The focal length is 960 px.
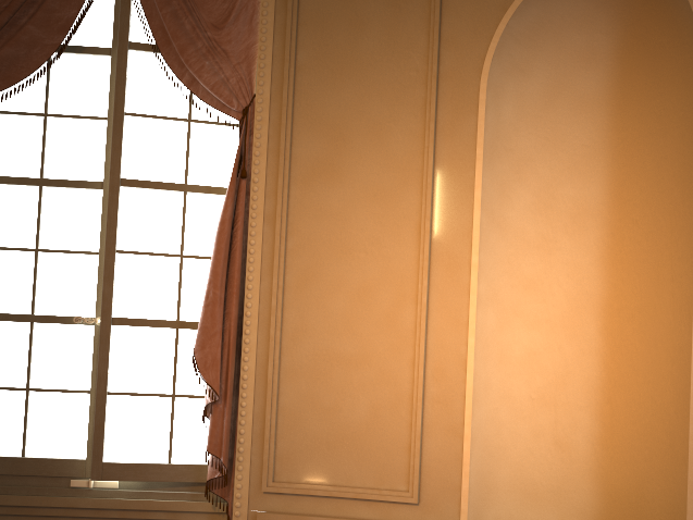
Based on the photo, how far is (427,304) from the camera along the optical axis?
12.9 ft

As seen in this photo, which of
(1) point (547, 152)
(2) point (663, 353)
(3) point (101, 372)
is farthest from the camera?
(3) point (101, 372)

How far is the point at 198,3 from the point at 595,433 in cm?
257

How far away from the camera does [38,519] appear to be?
14.6ft

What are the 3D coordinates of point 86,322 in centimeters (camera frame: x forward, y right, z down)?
(449, -115, 29)

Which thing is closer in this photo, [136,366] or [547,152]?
[547,152]

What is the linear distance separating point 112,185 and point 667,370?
100 inches

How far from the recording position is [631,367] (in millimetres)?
3872

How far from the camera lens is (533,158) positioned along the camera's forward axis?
408 centimetres

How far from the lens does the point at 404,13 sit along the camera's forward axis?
418cm

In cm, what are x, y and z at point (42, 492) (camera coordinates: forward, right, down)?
(443, -134, 104)

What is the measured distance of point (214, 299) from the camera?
13.7ft

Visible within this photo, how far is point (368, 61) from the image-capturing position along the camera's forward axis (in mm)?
4220

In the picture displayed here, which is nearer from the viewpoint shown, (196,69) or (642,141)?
(642,141)

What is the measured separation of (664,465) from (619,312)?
661mm

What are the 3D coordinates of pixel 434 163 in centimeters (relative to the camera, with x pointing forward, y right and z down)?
(402, 37, -40)

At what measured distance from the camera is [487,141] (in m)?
3.95

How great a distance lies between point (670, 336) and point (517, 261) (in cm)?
71

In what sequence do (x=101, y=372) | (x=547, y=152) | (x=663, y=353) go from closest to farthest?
(x=663, y=353), (x=547, y=152), (x=101, y=372)

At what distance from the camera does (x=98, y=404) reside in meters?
4.36

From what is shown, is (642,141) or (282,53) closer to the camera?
(642,141)

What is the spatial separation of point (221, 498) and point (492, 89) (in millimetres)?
2158

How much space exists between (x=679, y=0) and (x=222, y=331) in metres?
2.29
